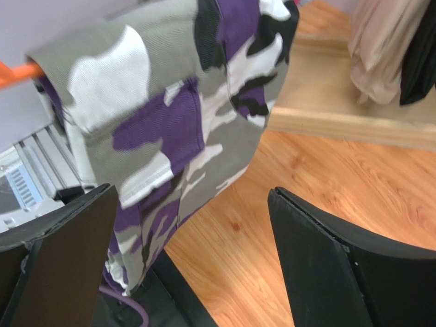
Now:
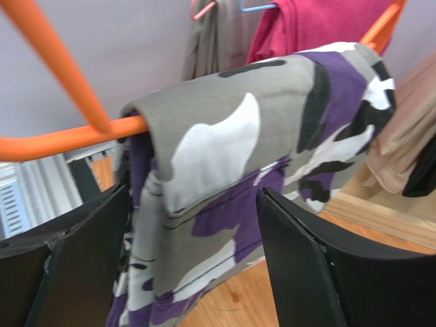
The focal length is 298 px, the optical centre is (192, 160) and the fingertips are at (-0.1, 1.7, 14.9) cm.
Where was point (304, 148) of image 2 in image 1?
[210, 66]
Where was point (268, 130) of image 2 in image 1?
[159, 55]
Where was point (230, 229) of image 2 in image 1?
[154, 143]
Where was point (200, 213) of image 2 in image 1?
[116, 131]
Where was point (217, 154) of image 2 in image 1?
[112, 80]
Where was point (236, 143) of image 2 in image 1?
[129, 69]
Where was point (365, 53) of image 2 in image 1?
out of view
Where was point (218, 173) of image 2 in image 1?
[120, 96]
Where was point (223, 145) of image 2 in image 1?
[115, 73]
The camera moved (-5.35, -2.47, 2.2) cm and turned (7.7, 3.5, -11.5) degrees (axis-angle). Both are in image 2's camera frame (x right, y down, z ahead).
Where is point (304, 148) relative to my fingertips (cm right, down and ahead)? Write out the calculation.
In image 1: (210, 66)
Lens distortion: small
Without the rotation = (210, 66) rotated by (-7.7, -3.5, 11.5) degrees = (205, 112)
Disparity in x = 205 − 304 = -99 px
Pixels from centre = 205 − 192 = 13 px
Depth = (focal length × move right − pixels from centre × move ahead) ÷ disparity = (298 × (-5.35) − 13 × 2.2) ÷ (-99) = (-1594.3 − 28.6) ÷ (-99) = -1622.9 ÷ (-99) = 16.4 cm
Right of the camera = (x − centre x) × depth ÷ focal length = (304 − 192) × 16.4 ÷ 298 = 6.2 cm
Down from the camera = (y − centre y) × depth ÷ focal length = (148 − 160) × 16.4 ÷ 298 = -0.7 cm
From the fingertips = (right, down, depth) − fingertips = (6.2, -0.7, 16.4) − (-0.1, 1.7, 14.9) = (6.3, -2.4, 1.5) cm
Between the fingers? no
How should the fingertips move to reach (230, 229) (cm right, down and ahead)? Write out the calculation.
In image 1: (154, 143)
Lens distortion: small
Without the rotation = (154, 143) rotated by (-7.7, -3.5, 11.5) degrees = (136, 174)
Disparity in x = 136 − 230 = -94 px
Pixels from centre = 136 − 192 = -56 px
Depth = (focal length × move right − pixels from centre × move ahead) ÷ disparity = (298 × (-5.35) − (-56) × 2.2) ÷ (-94) = (-1594.3 − (-123.2)) ÷ (-94) = -1471.1 ÷ (-94) = 15.6 cm
Right of the camera = (x − centre x) × depth ÷ focal length = (230 − 192) × 15.6 ÷ 298 = 2.0 cm
Down from the camera = (y − centre y) × depth ÷ focal length = (229 − 160) × 15.6 ÷ 298 = 3.6 cm
From the fingertips = (right, down, depth) − fingertips = (2.0, 3.6, 15.6) − (-0.1, 1.7, 14.9) = (2.1, 1.9, 0.7) cm
Between the fingers? maybe
